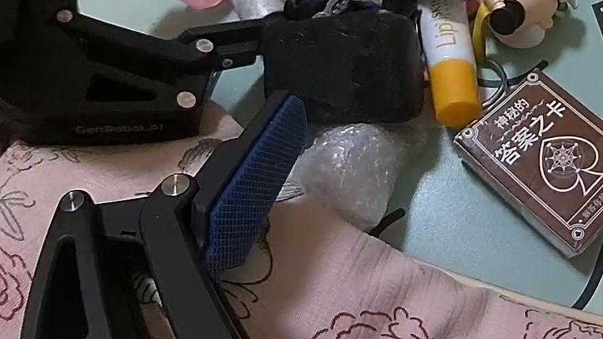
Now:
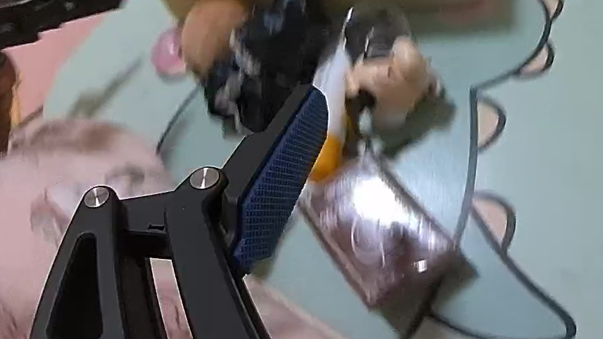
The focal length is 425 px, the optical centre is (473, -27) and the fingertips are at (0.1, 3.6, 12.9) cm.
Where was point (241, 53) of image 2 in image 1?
out of view
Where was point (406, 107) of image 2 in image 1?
[547, 22]
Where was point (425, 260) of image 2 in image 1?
out of view
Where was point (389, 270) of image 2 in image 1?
[593, 200]
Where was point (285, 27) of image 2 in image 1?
out of view
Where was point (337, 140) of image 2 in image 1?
[467, 63]
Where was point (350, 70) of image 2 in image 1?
out of view
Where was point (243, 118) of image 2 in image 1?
[353, 36]
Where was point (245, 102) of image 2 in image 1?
[350, 17]
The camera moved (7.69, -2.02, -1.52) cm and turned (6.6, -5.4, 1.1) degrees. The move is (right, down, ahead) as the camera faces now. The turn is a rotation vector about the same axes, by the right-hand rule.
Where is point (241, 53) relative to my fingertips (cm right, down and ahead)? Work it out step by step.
In image 1: out of view, so can't triangulate
Estimated depth ≈ 18.9 cm
Right of the camera ≈ -11.8 cm
Down from the camera ≈ 4.1 cm
Offset = (right, down, depth) - fingertips = (-11.8, 4.1, 18.9) - (0.1, 3.6, 12.9) = (-11.9, 0.5, 6.0) cm
Would the fingertips close on that exact spot? no
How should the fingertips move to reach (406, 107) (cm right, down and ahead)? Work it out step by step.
In image 1: (547, 22)
Lens distortion: small
With the camera's turn undone = (547, 22) rotated by (-6.6, 5.4, -1.1) degrees = (593, 72)
Shift in x = 593 - 406 = 187 px
Pixels from centre = 593 - 473 = 120 px
Depth = (focal length * move right - pixels from centre * move ahead) / shift = (425 * 7.69 - 120 * (-1.52)) / 187 = (3268.25 - (-182.4)) / 187 = 3450.65 / 187 = 18.5 cm
Right of the camera ≈ -3.0 cm
Down from the camera ≈ 6.1 cm
Offset = (right, down, depth) - fingertips = (-3.0, 6.1, 18.5) - (0.1, 3.6, 12.9) = (-3.1, 2.5, 5.6) cm
Would the fingertips close on that exact spot? no
